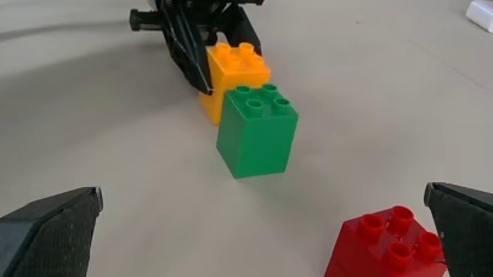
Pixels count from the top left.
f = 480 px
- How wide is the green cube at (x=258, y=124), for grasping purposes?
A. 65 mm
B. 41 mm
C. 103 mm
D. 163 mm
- B.
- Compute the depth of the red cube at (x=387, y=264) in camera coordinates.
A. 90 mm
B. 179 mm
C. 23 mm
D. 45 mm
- B.
